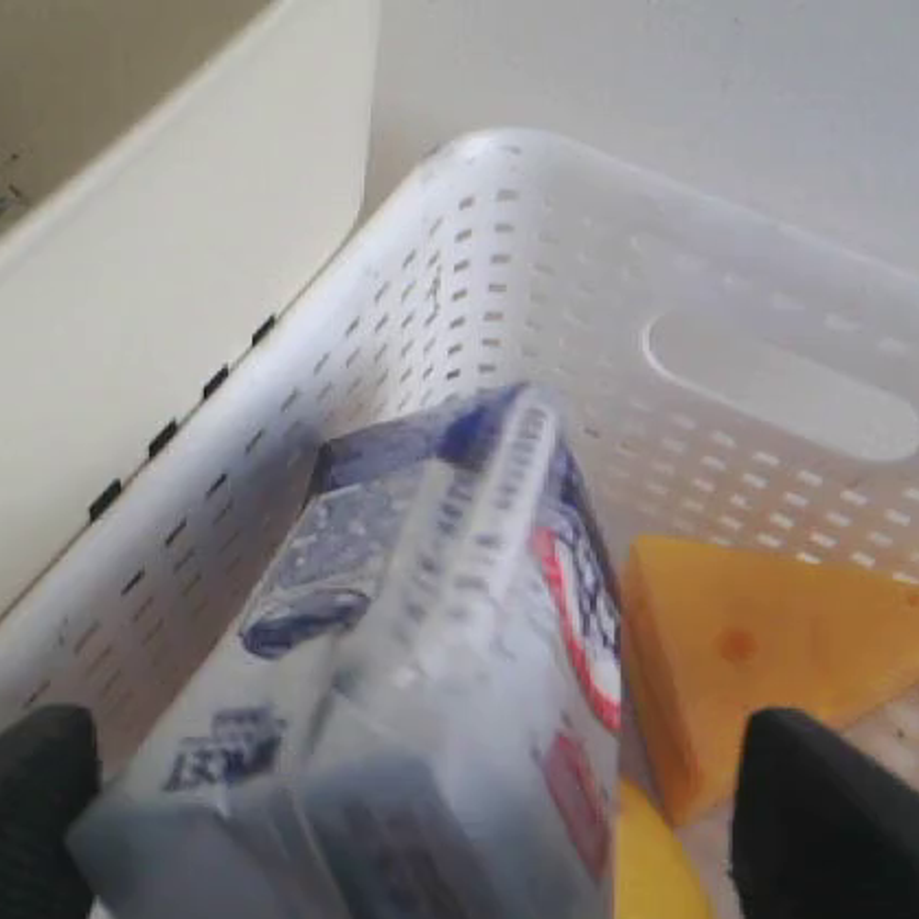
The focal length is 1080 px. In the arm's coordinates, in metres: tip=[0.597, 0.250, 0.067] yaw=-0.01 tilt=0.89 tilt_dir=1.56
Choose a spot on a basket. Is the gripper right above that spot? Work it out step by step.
Basket: at (770, 395)
Where the gripper would land: (427, 786)
Gap right in the image ≈ 0.069 m
Gap up in the image ≈ 0.091 m
Image right, in the arm's axes = (cos(yaw), sin(yaw)) = (cos(-0.01), sin(-0.01)) = (1.000, -0.010)
Image up, in the arm's axes = (-sin(yaw), cos(yaw)) = (0.010, 1.000)
Move = gap right × image right + gap up × image up = 0.069 × (1.000, -0.010) + 0.091 × (0.010, 1.000) = (0.070, 0.090) m
Goal = tip + move = (0.597, 0.250) + (0.070, 0.090) = (0.667, 0.340) m
Distance to move = √(0.070² + 0.090²) = 0.114 m
Lined up (within 0.02 m)? 0.114 ≥ 0.02, so no
